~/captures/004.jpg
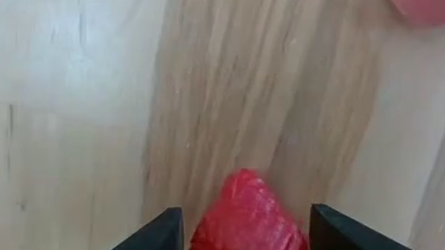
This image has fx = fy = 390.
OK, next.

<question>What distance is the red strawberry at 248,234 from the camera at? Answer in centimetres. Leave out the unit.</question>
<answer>9.5</answer>
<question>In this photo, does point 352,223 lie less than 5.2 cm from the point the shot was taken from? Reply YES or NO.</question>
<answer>NO.</answer>
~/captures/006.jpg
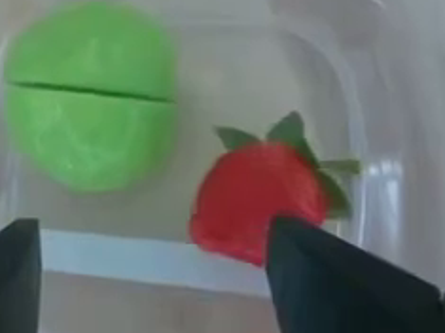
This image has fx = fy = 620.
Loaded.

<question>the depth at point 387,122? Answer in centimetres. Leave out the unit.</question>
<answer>18.2</answer>
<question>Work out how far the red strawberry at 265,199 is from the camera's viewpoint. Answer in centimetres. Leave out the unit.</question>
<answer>15.2</answer>
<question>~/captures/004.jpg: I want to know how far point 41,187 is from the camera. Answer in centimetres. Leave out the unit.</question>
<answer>10.8</answer>
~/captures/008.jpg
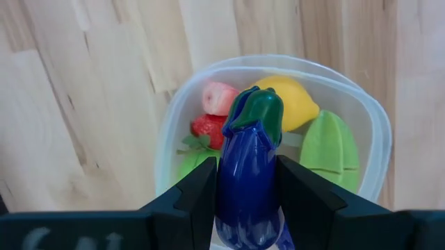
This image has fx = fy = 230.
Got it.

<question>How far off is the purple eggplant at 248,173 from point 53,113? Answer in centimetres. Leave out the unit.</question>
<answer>21.3</answer>
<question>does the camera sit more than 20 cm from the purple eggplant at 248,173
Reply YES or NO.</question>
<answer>NO.</answer>
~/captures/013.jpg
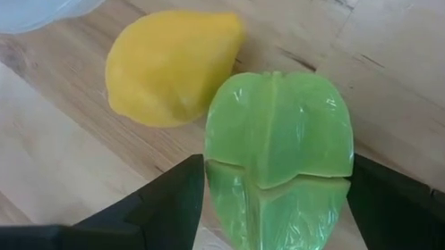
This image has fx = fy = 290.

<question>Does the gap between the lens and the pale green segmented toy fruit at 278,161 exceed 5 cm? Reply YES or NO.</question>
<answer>YES.</answer>
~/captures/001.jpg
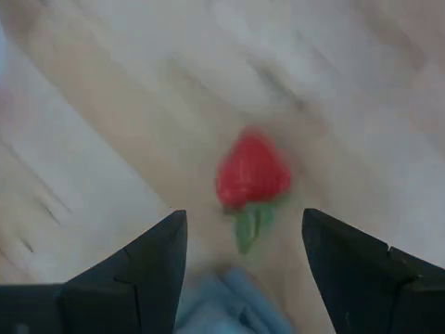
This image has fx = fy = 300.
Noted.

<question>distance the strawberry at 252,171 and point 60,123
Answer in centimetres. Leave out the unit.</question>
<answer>11.0</answer>
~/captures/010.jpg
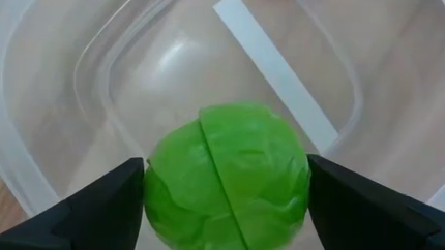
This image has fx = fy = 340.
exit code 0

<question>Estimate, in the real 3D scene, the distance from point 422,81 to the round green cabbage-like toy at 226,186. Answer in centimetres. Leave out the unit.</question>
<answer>13.0</answer>
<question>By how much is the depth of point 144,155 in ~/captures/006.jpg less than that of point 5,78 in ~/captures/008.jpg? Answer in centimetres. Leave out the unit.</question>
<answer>4.5</answer>
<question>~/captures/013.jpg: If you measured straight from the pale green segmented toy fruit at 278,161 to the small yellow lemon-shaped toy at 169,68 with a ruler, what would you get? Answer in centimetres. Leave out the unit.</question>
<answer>4.8</answer>
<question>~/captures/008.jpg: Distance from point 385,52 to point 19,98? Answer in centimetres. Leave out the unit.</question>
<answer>33.3</answer>
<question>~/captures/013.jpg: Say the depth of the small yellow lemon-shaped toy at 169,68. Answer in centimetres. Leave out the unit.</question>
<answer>10.0</answer>
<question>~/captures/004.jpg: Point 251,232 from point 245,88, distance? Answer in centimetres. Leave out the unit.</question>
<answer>4.0</answer>
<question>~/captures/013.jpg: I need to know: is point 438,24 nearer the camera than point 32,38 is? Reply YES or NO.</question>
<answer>YES.</answer>
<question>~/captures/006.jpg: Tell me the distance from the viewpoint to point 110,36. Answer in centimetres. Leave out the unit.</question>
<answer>15.3</answer>
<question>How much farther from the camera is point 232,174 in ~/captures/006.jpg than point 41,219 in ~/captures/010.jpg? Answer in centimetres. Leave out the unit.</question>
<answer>9.4</answer>
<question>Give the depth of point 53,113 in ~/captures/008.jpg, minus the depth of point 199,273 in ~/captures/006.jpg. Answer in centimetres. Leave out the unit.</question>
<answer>3.2</answer>
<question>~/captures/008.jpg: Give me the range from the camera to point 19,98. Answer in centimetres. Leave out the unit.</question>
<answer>20.8</answer>
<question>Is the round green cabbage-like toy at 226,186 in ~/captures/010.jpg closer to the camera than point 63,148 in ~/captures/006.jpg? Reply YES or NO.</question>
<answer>YES.</answer>
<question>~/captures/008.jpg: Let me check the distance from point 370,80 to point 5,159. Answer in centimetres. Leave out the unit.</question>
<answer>35.9</answer>
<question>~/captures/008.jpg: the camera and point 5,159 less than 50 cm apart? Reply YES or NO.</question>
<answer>YES.</answer>
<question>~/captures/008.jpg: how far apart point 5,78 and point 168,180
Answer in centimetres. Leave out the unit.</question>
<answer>17.9</answer>
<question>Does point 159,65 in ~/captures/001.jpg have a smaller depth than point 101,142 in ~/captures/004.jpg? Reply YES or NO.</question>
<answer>NO.</answer>
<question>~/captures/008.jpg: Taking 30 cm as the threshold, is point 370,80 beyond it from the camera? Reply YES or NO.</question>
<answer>NO.</answer>
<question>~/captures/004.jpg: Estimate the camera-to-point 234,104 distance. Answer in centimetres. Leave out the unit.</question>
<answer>11.0</answer>
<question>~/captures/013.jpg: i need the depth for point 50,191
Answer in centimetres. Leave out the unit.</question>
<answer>19.8</answer>
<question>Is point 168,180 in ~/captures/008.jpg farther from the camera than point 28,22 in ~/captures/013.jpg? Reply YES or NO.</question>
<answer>YES.</answer>
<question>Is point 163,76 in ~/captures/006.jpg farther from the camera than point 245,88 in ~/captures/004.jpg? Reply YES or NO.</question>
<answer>YES.</answer>
